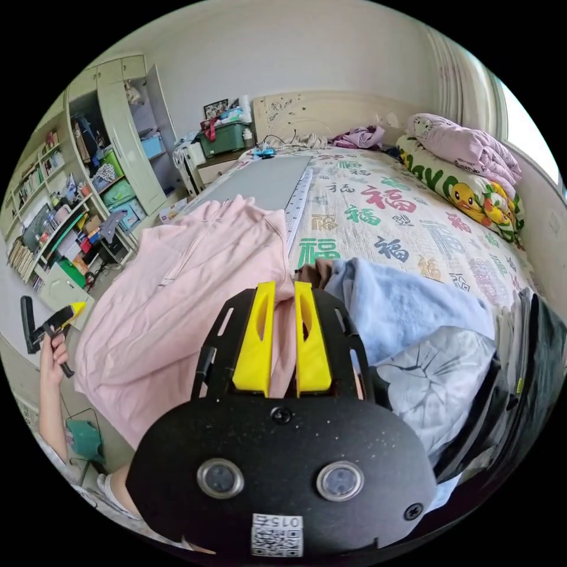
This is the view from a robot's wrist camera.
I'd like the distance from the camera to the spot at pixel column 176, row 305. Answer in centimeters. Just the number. 46.8
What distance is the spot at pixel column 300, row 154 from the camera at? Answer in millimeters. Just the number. 1562
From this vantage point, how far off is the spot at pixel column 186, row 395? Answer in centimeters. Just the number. 30.6
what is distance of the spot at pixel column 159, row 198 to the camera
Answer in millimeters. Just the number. 2675
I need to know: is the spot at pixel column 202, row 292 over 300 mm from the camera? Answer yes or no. yes
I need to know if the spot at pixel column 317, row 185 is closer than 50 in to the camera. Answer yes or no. yes
